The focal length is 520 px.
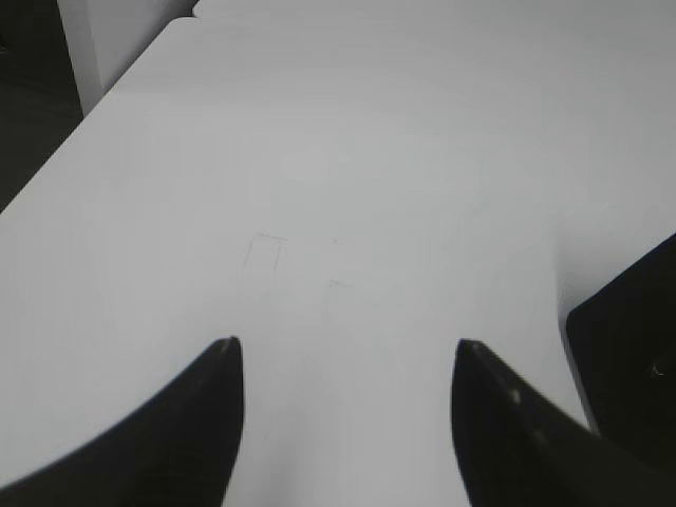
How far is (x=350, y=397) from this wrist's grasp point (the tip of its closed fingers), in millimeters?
199

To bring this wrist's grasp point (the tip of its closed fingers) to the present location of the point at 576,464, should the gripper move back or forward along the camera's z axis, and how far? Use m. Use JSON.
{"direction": "back", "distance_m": 0.049}

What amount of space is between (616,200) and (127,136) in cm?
43.0

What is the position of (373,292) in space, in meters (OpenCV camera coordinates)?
(0.023, 0.037, 0.364)

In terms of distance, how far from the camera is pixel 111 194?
396 mm

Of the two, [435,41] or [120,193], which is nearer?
[120,193]

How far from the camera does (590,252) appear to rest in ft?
1.368

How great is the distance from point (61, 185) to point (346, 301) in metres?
0.235

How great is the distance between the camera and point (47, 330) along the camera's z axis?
0.316m

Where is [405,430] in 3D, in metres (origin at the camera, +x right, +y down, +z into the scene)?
(0.037, 0.110, 0.300)

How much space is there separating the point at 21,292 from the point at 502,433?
0.334 metres

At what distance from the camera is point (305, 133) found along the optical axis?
0.475m

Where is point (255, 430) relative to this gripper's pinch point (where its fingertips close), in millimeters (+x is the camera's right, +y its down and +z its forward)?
(-50, 74, 171)

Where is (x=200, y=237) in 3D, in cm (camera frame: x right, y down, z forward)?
(-10.3, -0.1, 37.8)

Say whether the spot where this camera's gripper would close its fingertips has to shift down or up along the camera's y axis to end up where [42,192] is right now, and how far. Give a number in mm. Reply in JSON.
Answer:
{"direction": "up", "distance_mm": 67}

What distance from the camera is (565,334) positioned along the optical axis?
1.184 ft

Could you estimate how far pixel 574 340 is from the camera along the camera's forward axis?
1.175 ft

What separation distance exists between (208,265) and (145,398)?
0.326 feet

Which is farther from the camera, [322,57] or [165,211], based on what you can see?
[322,57]

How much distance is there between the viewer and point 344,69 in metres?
0.559

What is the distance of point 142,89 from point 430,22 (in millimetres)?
368

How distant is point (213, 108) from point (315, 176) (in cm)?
12.9

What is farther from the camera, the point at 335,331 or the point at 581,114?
the point at 581,114

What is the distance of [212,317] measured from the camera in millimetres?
335

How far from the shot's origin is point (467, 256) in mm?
397
